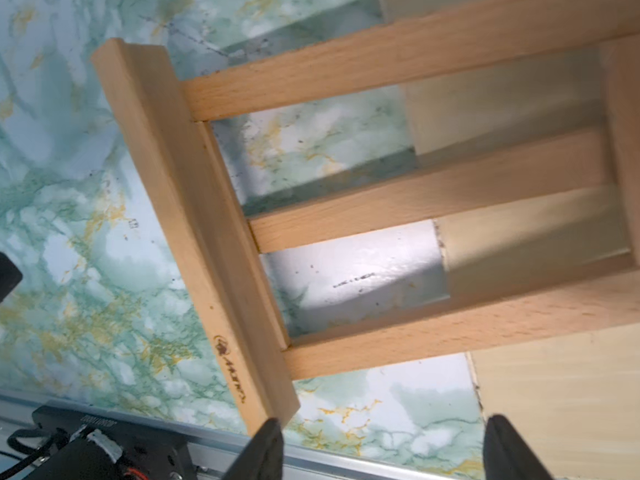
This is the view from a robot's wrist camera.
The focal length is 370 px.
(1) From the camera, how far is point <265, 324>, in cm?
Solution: 20 centimetres
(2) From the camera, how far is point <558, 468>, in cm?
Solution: 17 centimetres
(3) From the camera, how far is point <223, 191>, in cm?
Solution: 19 centimetres
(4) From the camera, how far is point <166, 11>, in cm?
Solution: 21 centimetres
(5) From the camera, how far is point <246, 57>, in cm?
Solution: 20 centimetres
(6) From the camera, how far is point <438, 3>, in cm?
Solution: 15 centimetres
